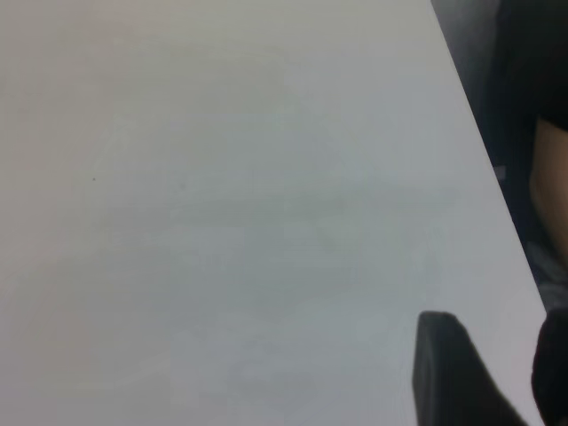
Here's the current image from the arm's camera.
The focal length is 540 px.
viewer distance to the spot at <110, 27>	62.2 cm.
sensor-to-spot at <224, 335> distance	44.0 cm.
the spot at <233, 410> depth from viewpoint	41.1 cm.
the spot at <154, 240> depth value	48.4 cm.
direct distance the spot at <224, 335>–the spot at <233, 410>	5.9 cm.
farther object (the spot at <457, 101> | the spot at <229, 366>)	The spot at <457, 101>.
